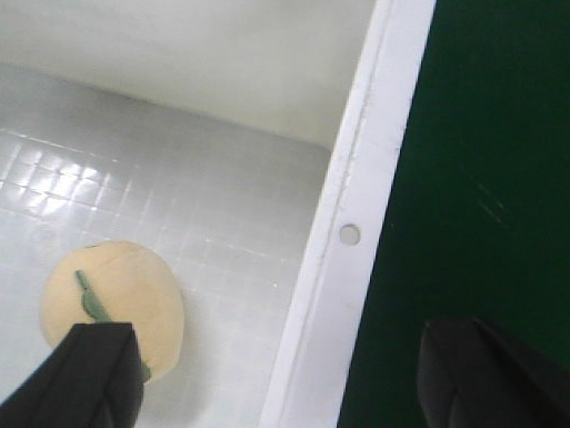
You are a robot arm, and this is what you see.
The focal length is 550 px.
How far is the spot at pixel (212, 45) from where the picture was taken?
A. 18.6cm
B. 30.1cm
B
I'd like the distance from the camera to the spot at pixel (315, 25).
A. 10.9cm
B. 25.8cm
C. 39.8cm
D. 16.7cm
B
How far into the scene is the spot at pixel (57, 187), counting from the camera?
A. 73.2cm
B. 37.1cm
B
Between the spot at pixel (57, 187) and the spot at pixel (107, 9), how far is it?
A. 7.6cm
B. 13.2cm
B
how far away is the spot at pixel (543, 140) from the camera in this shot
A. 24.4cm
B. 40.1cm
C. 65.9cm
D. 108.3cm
B
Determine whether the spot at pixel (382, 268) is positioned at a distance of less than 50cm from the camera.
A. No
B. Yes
B
